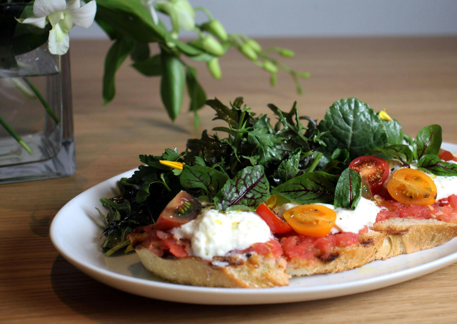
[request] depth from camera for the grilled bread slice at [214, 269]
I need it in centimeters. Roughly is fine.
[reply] Somewhere near 34 centimeters.
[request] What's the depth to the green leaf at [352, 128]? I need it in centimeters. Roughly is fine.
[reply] The green leaf at [352, 128] sits about 47 centimeters away.
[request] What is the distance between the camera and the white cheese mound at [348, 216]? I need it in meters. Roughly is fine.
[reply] I'd say 0.38 meters.
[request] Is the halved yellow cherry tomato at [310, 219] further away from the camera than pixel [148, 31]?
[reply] Nope
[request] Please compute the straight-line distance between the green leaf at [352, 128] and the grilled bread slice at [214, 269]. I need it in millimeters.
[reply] Straight line: 172 millimeters.
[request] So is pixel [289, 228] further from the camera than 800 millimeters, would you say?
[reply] Nope
